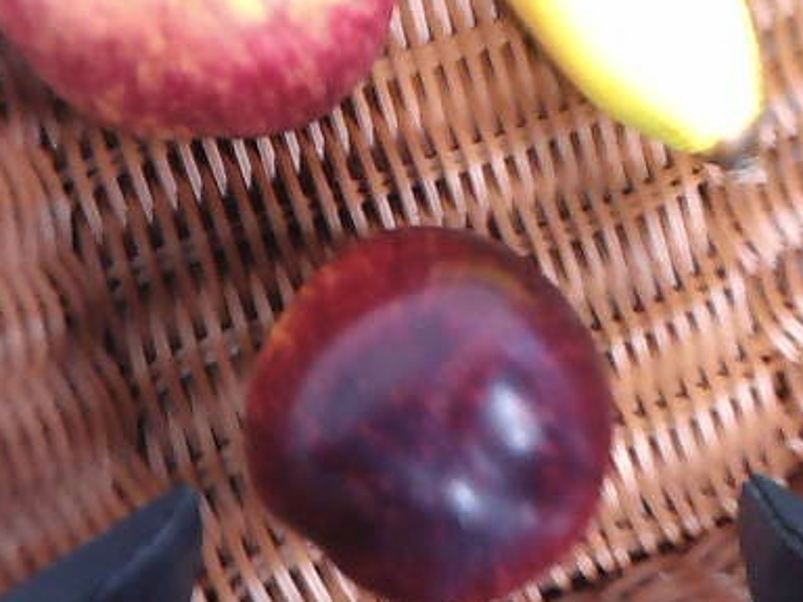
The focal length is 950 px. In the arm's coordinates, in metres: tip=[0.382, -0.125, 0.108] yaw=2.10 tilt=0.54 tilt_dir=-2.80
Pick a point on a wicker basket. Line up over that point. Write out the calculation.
Wicker basket: pixel (36, 297)
Going straight down, the gripper lands at: (469, 500)
Error right in the picture: about -0.075 m
Error up in the picture: about 0.034 m
Picture right, in the arm's axes = (cos(yaw), sin(yaw)) = (cos(2.10), sin(2.10)) = (-0.505, 0.863)
Picture up, in the arm's axes = (-sin(yaw), cos(yaw)) = (-0.863, -0.505)
Move = error right * picture right + error up * picture up = -0.075 * (-0.505, 0.863) + 0.034 * (-0.863, -0.505) = (0.009, -0.082) m
Goal = tip + move = (0.382, -0.125) + (0.009, -0.082) = (0.391, -0.207) m
Distance to move = sqrt(0.009^2 + (-0.082)^2) = 0.082 m
Already lined up (within 0.02 m)? 0.082 >= 0.02, so no
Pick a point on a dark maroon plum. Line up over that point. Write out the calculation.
Dark maroon plum: pixel (431, 404)
Going straight down, the gripper lands at: (469, 500)
Error right in the picture: about -0.005 m
Error up in the picture: about 0.013 m
Picture right, in the arm's axes = (cos(yaw), sin(yaw)) = (cos(2.10), sin(2.10)) = (-0.505, 0.863)
Picture up, in the arm's axes = (-sin(yaw), cos(yaw)) = (-0.863, -0.505)
Move = error right * picture right + error up * picture up = -0.005 * (-0.505, 0.863) + 0.013 * (-0.863, -0.505) = (-0.009, -0.011) m
Goal = tip + move = (0.382, -0.125) + (-0.009, -0.011) = (0.373, -0.136) m
Distance to move = sqrt((-0.009)^2 + (-0.011)^2) = 0.014 m
Already lined up (within 0.02 m)? 0.014 < 0.02, so yes
